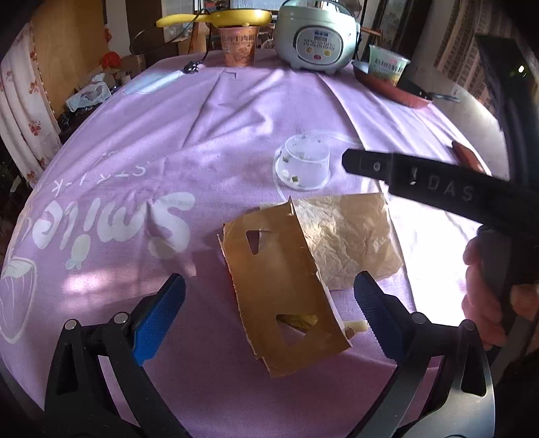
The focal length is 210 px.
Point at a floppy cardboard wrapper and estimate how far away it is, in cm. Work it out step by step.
Pixel: (285, 289)
Edge pixels: (238, 306), (318, 272)
Size in the image = √((318 − 238)² + (306 − 272)²) = 87 px
Actual size ≈ 5.3 cm
Distance = focal length × actual size / size in the image = 210 × 5.3 / 87 = 12.8 cm
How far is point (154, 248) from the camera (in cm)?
14.7
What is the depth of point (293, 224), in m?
0.141
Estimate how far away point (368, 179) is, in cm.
20.6
